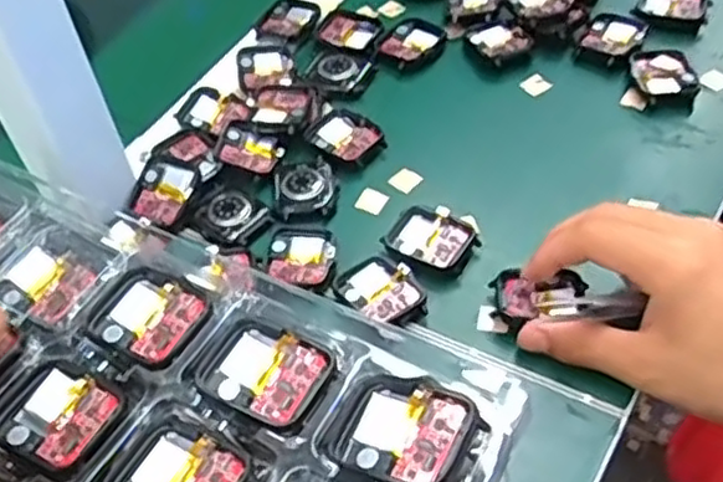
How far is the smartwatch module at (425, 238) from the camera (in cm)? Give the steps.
Edge pixels: (394, 224), (470, 257)
Physical span ≈ 4.5 cm
Span in pixels = √((470 − 394)² + (257 − 224)²) = 83 px
Focal length ≈ 790 px
Depth = focal length × physical span ÷ span in pixels = 790 × 4.5 ÷ 83 = 42.8 cm
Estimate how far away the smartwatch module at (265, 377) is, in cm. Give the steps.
Edge pixels: (222, 349), (313, 398)
Physical span ≈ 3.6 cm
Span in pixels = √((313 − 222)² + (398 − 349)²) = 103 px
Depth = focal length × physical span ÷ span in pixels = 790 × 3.6 ÷ 103 = 27.6 cm
